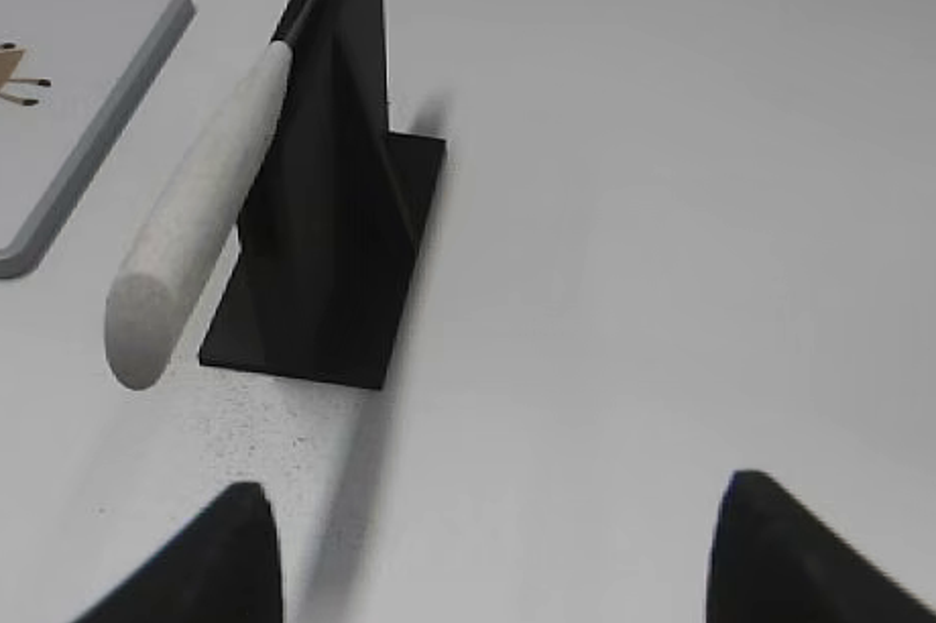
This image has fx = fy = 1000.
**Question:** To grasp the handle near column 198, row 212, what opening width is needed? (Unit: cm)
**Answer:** 2.0 centimetres.

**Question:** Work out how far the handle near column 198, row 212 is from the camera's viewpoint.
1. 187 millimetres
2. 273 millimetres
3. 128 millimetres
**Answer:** 2.

